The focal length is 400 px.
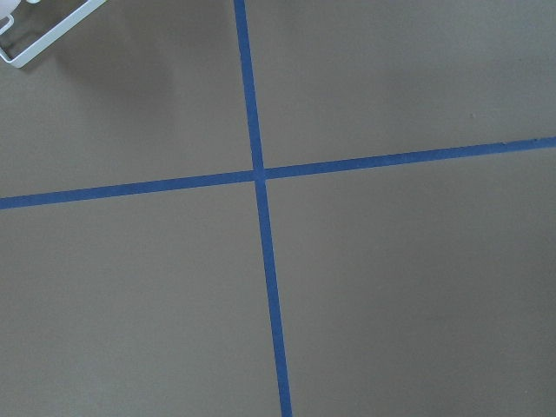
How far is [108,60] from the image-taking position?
36.1cm

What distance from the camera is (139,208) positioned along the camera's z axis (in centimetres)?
36.5

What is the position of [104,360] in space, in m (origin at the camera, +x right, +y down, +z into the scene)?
(-0.158, 0.136, 0.366)

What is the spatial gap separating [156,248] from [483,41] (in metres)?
0.358

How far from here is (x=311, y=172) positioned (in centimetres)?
37.0

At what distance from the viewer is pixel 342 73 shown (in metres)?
0.371

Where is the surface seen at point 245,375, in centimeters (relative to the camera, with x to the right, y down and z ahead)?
(-3.0, 15.2, 37.2)

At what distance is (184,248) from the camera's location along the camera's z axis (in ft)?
1.206

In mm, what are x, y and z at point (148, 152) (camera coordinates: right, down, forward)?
(-117, -53, 364)

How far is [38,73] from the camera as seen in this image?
358 millimetres

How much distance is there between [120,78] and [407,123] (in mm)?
264

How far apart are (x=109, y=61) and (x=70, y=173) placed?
10.6 cm

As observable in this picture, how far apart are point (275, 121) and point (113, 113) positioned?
0.478ft

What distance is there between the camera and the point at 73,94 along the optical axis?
0.360 meters

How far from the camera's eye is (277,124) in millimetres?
369

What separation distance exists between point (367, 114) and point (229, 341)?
24.4 centimetres

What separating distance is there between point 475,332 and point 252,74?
31.8 centimetres

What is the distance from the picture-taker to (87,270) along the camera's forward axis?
0.364m
